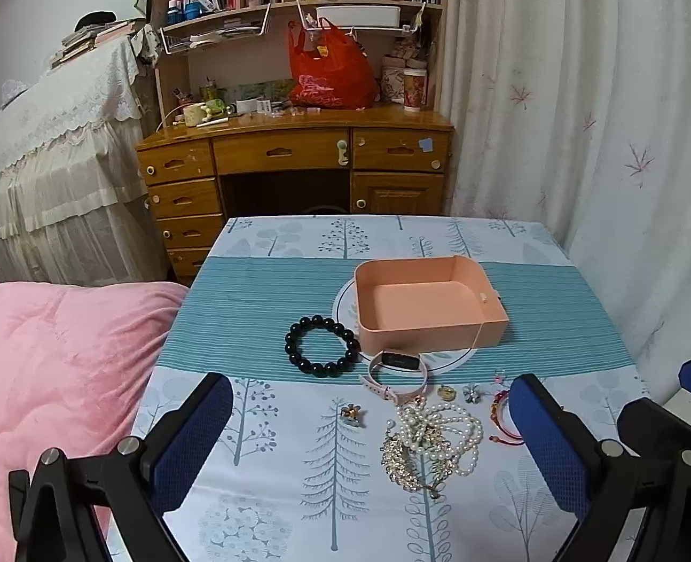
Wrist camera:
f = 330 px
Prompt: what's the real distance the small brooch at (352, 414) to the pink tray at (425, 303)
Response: Around 19.5 cm.

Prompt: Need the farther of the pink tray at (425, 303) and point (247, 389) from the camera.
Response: The pink tray at (425, 303).

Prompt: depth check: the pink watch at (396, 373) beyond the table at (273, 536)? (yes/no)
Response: Yes.

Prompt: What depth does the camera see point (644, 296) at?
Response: Around 33.2 cm.

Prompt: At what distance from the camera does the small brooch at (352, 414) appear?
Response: Around 31.1 cm.

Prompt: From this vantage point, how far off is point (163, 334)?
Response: Around 60.4 cm.

